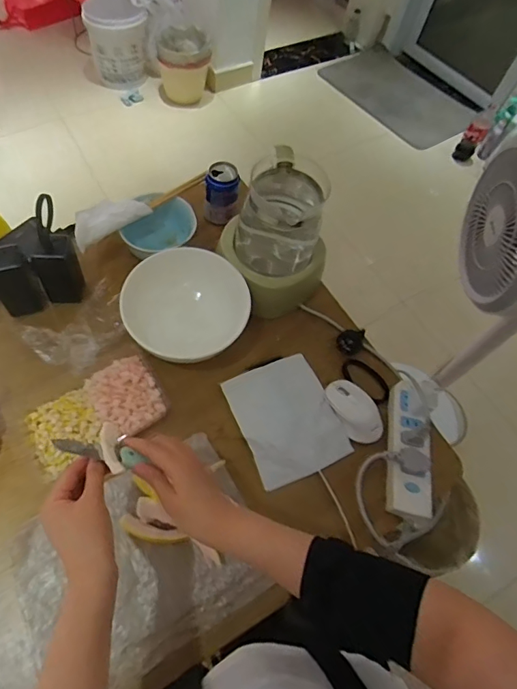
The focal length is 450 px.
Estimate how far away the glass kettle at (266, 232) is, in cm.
73.0
